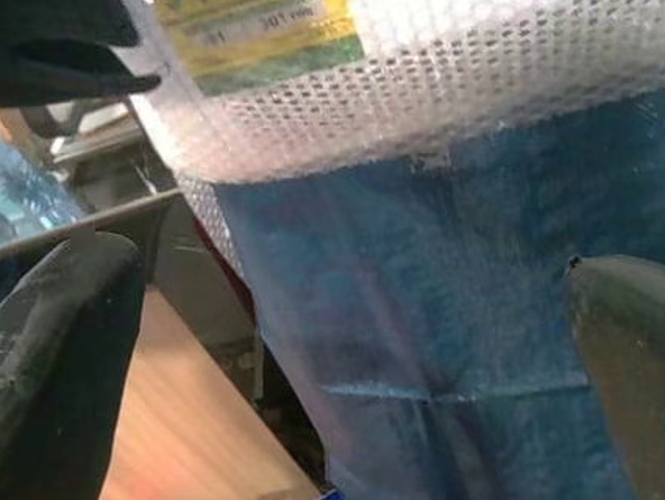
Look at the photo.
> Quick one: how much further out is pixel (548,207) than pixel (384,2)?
9.3 centimeters.
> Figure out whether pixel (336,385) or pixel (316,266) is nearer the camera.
Pixel (316,266).
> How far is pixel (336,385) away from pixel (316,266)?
11.2 centimeters.
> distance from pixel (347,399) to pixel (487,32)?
27.9 centimeters.
